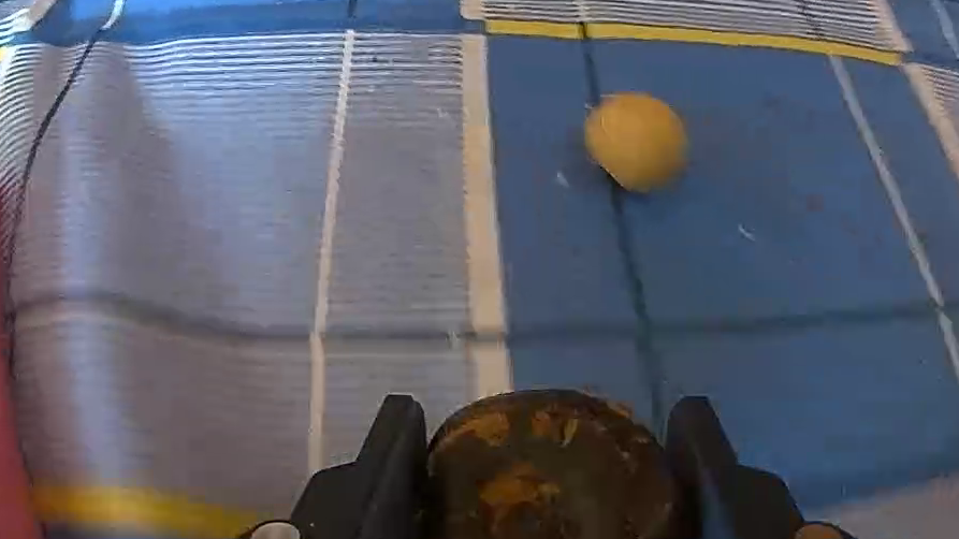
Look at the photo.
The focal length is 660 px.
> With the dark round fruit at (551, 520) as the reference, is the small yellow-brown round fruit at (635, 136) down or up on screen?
up
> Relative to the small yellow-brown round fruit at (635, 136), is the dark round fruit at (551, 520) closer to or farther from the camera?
closer
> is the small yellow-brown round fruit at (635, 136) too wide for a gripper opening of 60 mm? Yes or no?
no
